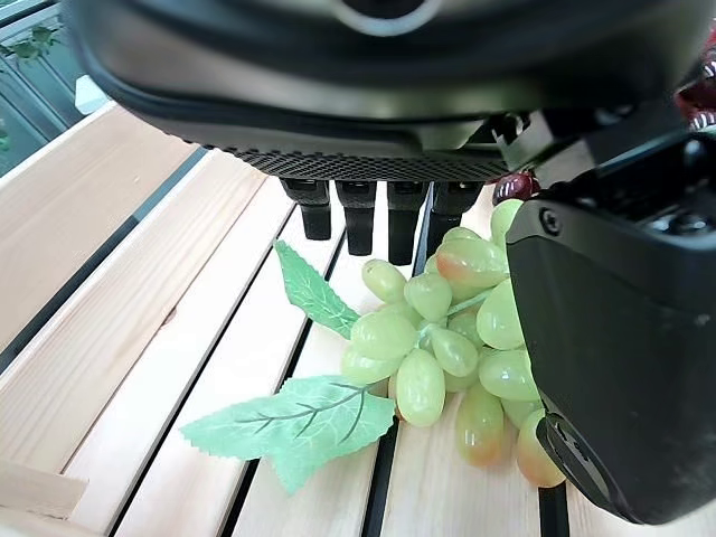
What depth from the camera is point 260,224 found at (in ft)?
1.063

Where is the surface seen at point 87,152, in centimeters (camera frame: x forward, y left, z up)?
(24.7, 20.8, 9.2)

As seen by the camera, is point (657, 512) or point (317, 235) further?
point (317, 235)

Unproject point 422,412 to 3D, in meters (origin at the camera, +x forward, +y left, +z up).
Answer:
(0.142, -0.020, -0.055)

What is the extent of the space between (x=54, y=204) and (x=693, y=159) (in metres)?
0.317

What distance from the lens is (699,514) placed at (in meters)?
0.110

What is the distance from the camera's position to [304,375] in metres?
0.204

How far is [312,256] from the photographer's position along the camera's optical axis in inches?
10.56

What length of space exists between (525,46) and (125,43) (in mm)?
52

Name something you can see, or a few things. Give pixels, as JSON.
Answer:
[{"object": "green grapes", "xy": [444, 347]}]

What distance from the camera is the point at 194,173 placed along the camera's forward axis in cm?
31.8

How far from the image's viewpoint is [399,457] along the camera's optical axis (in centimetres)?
15.5

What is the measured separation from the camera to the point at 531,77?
0.153ft

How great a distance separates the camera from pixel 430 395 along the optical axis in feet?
0.468

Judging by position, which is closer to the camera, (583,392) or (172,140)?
(583,392)

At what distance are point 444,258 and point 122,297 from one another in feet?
0.816

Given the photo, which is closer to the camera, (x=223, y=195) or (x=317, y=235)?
(x=317, y=235)

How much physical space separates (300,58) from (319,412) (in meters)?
0.144
